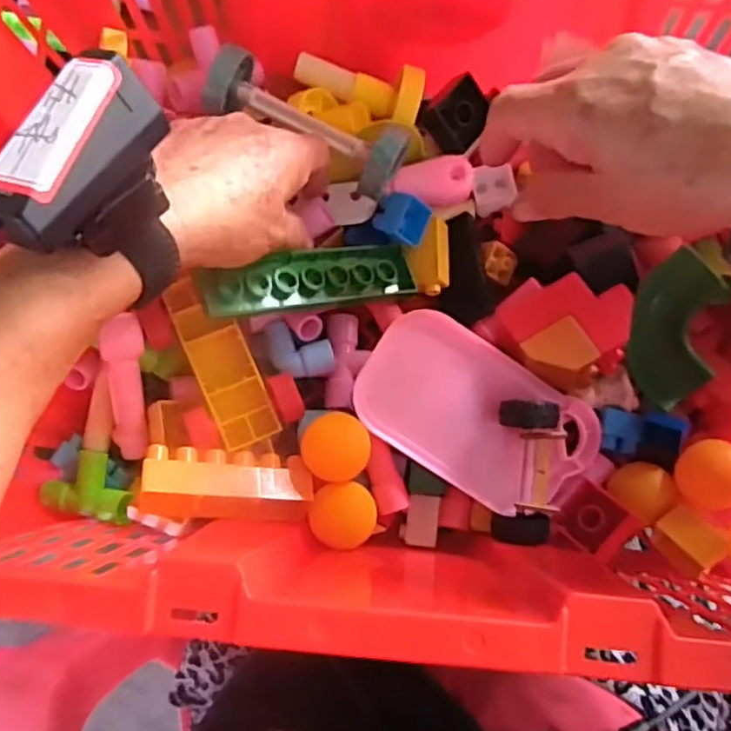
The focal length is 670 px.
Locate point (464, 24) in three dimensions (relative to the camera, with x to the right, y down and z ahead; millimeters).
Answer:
(53, -184, 397)

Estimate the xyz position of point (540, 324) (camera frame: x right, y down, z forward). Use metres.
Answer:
(0.092, -0.020, 0.369)

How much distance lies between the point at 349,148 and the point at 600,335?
0.166m

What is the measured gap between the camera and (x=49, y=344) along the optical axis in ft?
0.823

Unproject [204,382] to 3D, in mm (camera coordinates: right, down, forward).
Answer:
(-88, 11, 362)

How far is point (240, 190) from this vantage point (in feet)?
0.996

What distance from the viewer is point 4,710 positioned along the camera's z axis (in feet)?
1.135

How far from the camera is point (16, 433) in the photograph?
0.247 meters

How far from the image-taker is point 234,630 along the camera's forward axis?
238mm

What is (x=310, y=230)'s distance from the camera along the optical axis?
0.386 metres

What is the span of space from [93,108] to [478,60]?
250 millimetres

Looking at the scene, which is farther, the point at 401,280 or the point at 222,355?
the point at 401,280

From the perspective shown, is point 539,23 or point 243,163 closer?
point 243,163

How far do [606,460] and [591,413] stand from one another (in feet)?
0.092

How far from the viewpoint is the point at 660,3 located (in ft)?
1.246

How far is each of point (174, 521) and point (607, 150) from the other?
0.861 feet

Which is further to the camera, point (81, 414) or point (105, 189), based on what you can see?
point (81, 414)

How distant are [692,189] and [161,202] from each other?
0.189m

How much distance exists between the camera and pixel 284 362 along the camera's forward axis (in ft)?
1.242

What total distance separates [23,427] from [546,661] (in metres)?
0.213

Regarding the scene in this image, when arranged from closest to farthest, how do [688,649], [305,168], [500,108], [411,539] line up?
[688,649] < [500,108] < [305,168] < [411,539]

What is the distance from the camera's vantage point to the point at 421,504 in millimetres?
385

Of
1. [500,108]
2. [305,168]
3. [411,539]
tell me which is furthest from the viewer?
[411,539]
